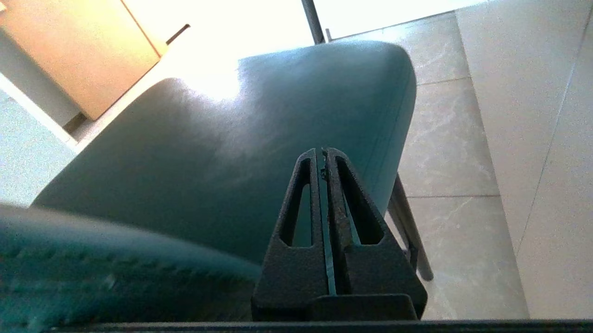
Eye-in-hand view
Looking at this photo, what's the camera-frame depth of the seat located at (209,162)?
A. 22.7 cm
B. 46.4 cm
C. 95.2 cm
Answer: A
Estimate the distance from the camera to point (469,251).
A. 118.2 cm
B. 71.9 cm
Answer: B
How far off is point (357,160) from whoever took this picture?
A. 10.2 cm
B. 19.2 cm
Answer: B
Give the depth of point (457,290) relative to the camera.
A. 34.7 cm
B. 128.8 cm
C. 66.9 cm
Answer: C
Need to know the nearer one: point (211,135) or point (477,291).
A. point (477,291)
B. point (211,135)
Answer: B
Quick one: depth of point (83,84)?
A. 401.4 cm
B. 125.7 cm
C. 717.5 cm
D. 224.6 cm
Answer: D
